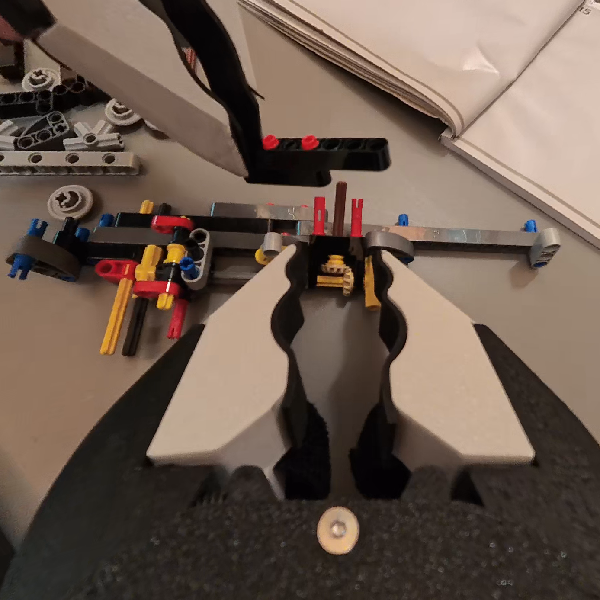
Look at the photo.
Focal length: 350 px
Is it the long lego assembly @ (469, 234) or the open instruction booklet @ (424, 31) that's closer to the camera? long lego assembly
Is it the beam @ (334, 155) or the brown axle @ (340, 206) that's closer to the camera? beam
Is it the spot at (253, 382) or the spot at (486, 172) that's closer to the camera? spot at (253, 382)
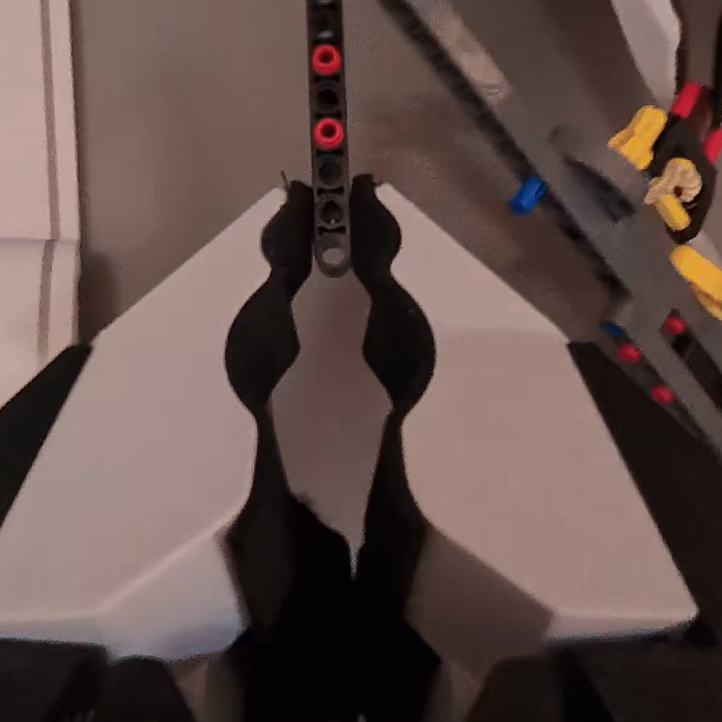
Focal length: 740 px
Is it the long dark-grey lego beam assembly @ (556, 162) or the spot at (165, 488) that's closer to the camera? spot at (165, 488)
Is it the spot at (84, 450) or the spot at (345, 721) that's closer to the camera? spot at (84, 450)
Is it the spot at (3, 532) or the spot at (273, 617) that's closer to the camera? spot at (3, 532)
